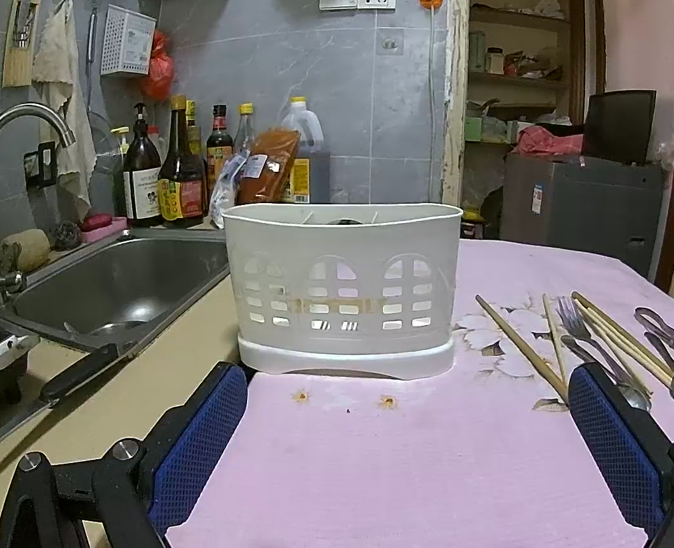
- Give me the depth of the spot at (516,375). (Unit: meters) Answer in JSON.
- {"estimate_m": 0.285}
- please estimate depth for the spot at (581,441)
(Unit: meters) Answer in JSON.
- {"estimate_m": 0.208}
- What is the distance between the camera and the spot at (160,269) in meters? Answer in JSON.
- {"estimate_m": 0.716}
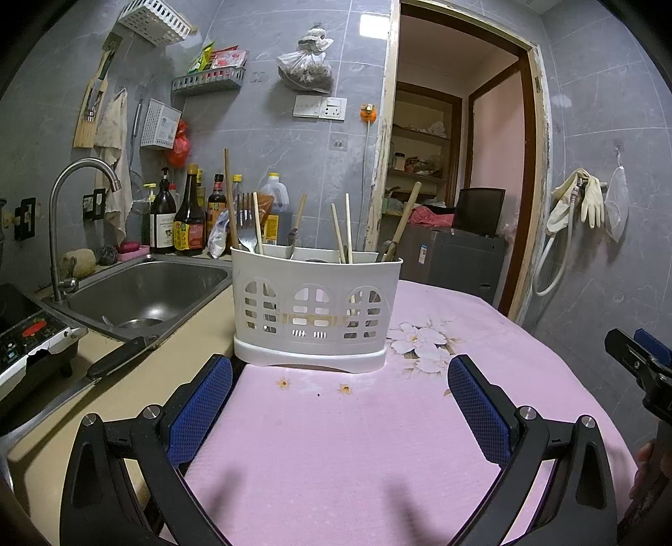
- Give me the depth of the spot at (266,146). (Unit: meters) Answer in JSON.
- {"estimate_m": 0.752}
- please estimate depth for the spot at (222,490)
(Unit: meters) Answer in JSON.
- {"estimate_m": 0.118}
- What is the distance between the camera and the spot at (121,324) in meters? Answer in JSON.
- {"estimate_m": 0.444}
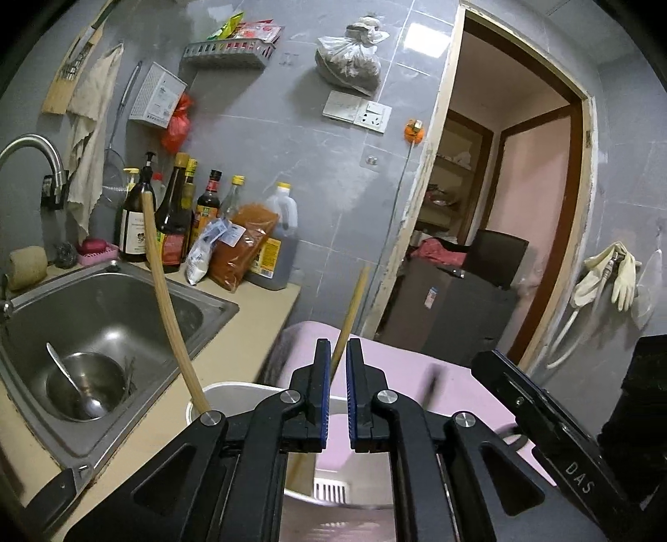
- Give me the depth of the spot at (328,174). (Unit: meters) Answer in JSON.
- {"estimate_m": 0.620}
- please estimate depth for the spot at (507,215)
(Unit: meters) Answer in JSON.
- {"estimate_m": 1.381}
- What is the distance between the camera and the spot at (124,212) in meters? Answer in JSON.
- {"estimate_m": 0.426}
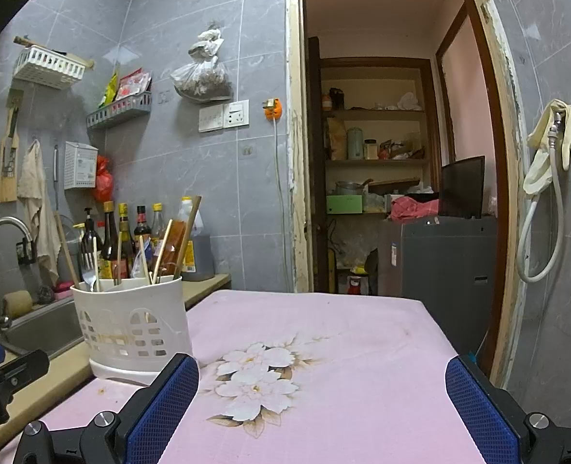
- Give me the depth of the spot at (329,126). (Unit: meters) Answer in JSON.
- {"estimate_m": 2.082}
- please estimate depth for the spot at (331,171)
(Unit: meters) Answer in JSON.
- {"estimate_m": 2.126}
- What is the distance between the camera and the spot at (145,193) in meters? Answer in JSON.
- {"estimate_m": 0.974}
